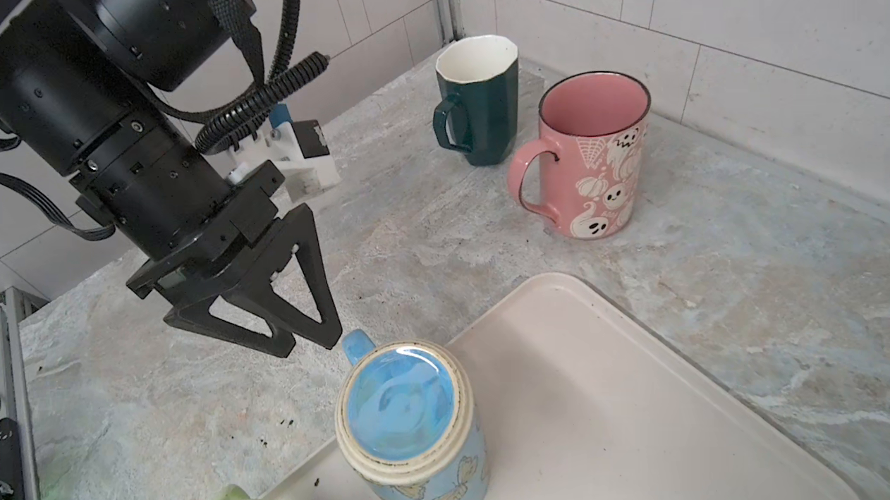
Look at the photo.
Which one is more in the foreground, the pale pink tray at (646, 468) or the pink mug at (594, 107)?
the pale pink tray
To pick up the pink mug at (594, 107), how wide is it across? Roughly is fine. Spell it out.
ninety-five millimetres
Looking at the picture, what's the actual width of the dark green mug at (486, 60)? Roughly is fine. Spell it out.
eighty millimetres
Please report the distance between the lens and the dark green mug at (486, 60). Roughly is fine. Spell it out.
five hundred twenty-two millimetres
